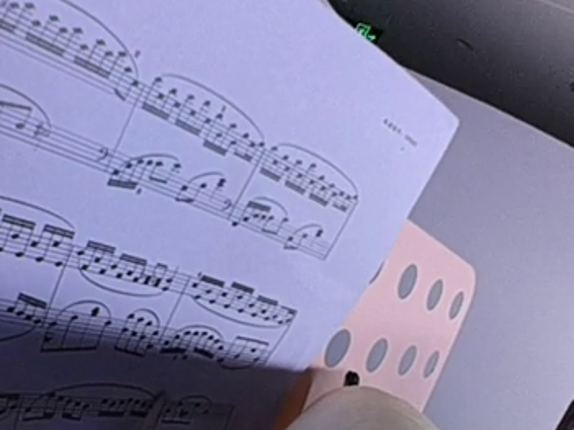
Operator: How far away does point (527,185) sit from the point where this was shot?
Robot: about 76.6cm
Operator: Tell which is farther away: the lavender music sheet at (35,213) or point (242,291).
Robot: point (242,291)
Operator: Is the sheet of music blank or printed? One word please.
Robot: Printed
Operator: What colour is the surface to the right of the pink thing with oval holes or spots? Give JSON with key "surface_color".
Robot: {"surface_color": "grey"}
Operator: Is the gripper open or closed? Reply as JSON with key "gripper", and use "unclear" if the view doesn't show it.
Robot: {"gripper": "unclear"}
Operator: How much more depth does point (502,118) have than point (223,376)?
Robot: about 60.7cm
